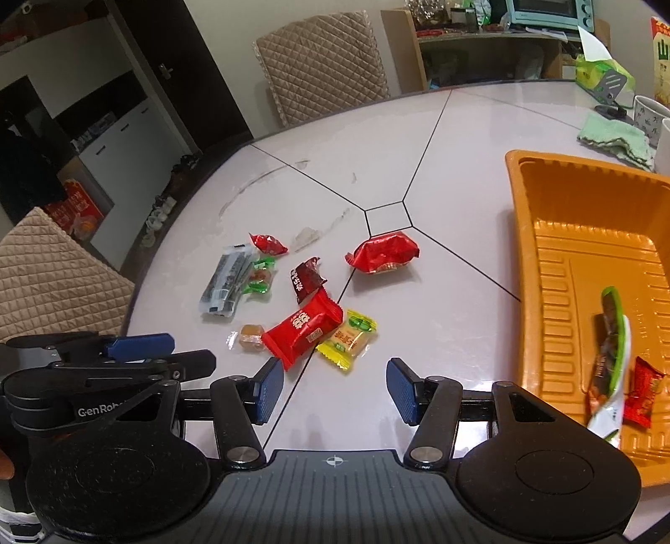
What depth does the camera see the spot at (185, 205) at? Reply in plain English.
The estimated depth of the spot at (185, 205) from the camera is 0.523 m.
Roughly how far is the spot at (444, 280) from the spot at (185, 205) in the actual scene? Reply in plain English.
A string stretched from the spot at (444, 280) to the spot at (185, 205) would measure 0.478 m.
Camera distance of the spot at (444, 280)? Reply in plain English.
The distance from the camera to the spot at (444, 280) comes out to 0.263 m.
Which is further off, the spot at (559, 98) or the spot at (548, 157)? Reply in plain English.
Seen from the camera, of the spot at (559, 98) and the spot at (548, 157) the further one is the spot at (559, 98).
